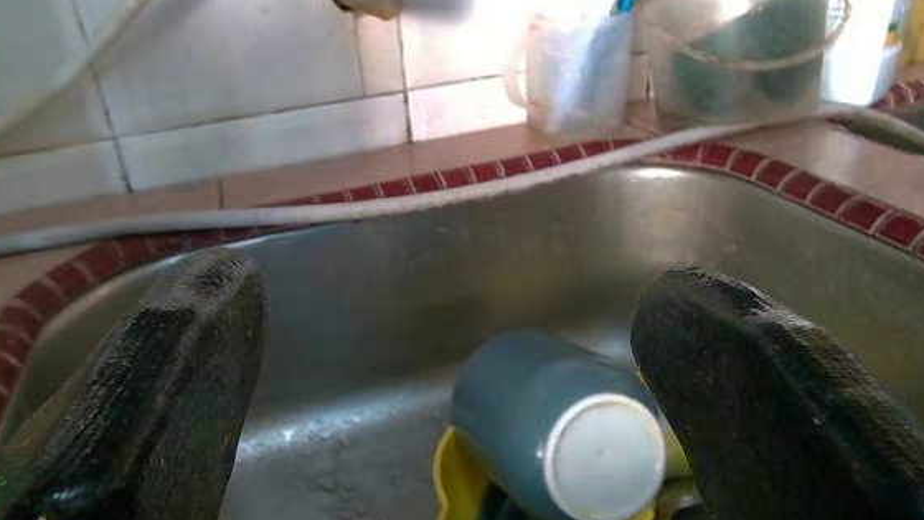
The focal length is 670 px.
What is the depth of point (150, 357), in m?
0.07
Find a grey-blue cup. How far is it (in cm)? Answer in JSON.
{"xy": [558, 423], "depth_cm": 26.7}
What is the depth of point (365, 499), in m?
0.37
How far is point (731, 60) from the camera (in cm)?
38.0
